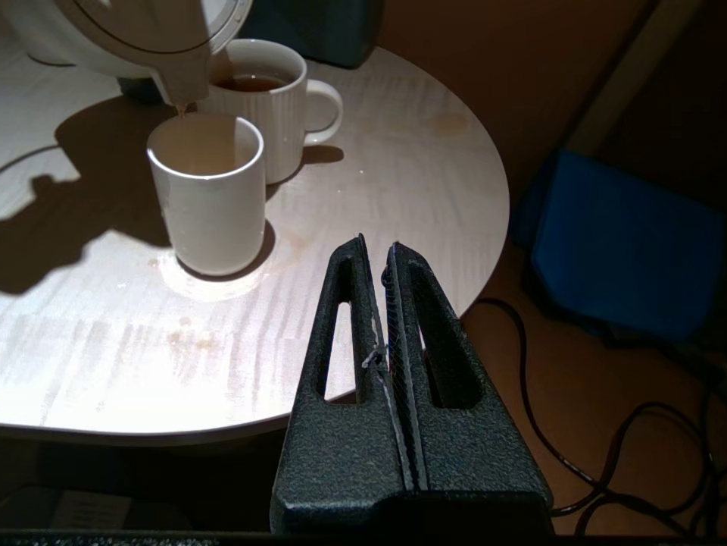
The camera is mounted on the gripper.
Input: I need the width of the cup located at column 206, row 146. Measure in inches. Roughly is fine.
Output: approx. 3 in
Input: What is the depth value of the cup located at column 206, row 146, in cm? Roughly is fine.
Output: approx. 34 cm
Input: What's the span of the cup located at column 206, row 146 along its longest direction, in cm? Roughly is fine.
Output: approx. 11 cm
